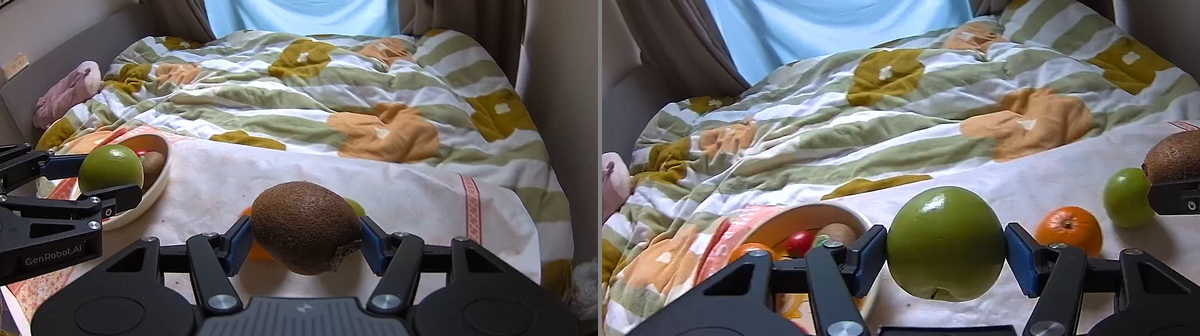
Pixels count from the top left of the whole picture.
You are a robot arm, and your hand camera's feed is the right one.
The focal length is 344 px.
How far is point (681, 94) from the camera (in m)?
1.303
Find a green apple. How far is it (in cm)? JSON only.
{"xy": [947, 244], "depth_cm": 12.6}
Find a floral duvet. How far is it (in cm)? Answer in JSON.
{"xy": [905, 111], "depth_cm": 87.5}
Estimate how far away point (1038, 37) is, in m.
1.040
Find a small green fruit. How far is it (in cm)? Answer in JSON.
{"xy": [1127, 198], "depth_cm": 26.6}
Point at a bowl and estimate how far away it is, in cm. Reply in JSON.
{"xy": [859, 219], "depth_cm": 32.7}
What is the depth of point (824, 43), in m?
1.463
